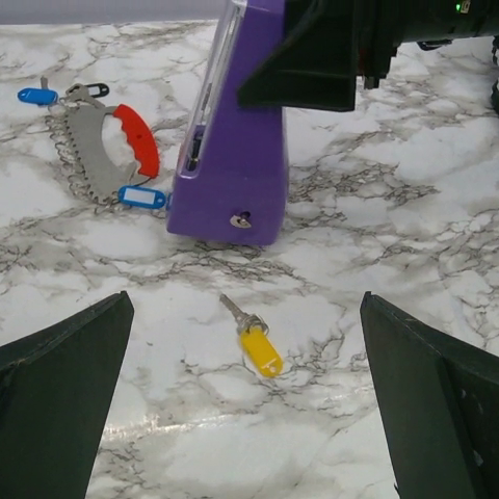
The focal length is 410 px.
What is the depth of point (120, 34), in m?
0.56
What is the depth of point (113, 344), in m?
0.13
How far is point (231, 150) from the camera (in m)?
0.31
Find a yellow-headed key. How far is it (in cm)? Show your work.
Pixel: (252, 327)
Edges: (240, 339), (267, 327)
Size in pixels = √((267 − 240)² + (339 − 327)²) = 30 px
Physical size ≈ 2.7 cm
Distance = focal length × physical size ÷ size in pixels = 410 × 2.7 ÷ 30 = 36.9 cm
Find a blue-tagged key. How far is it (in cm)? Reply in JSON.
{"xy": [131, 194], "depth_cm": 42.3}
